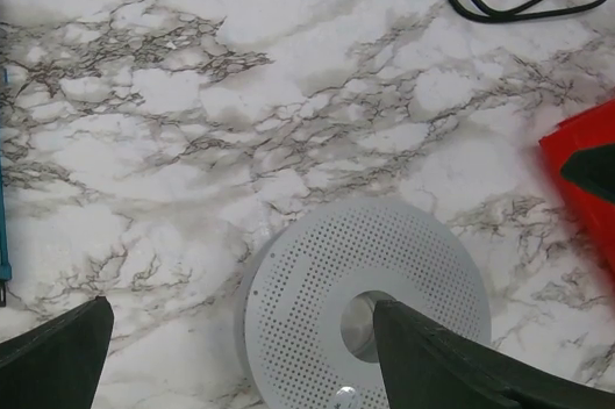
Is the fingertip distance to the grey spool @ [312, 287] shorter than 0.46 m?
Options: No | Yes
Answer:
Yes
